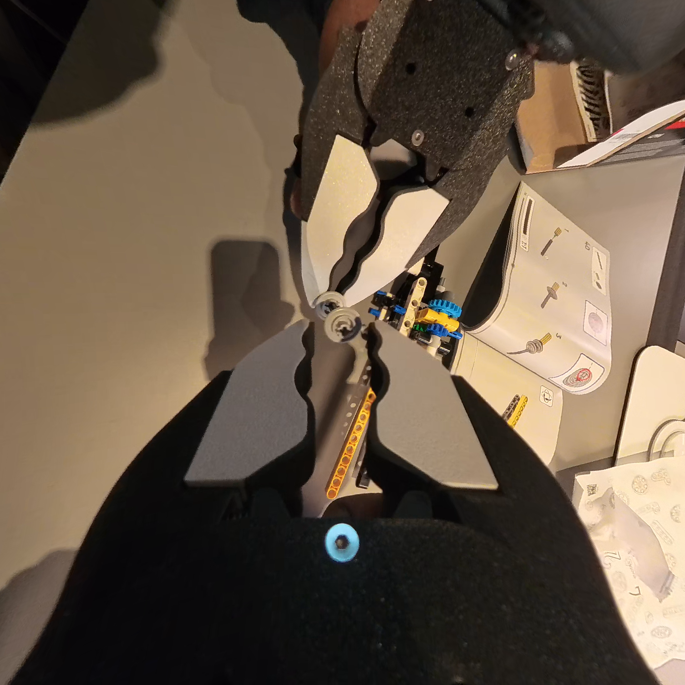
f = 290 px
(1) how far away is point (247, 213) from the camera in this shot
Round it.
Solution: 21 centimetres
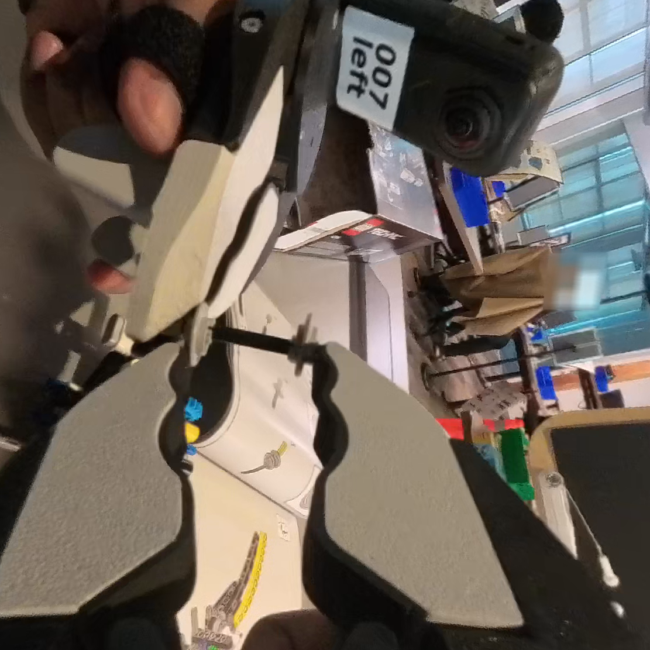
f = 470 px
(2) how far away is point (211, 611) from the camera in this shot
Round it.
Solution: 23 centimetres
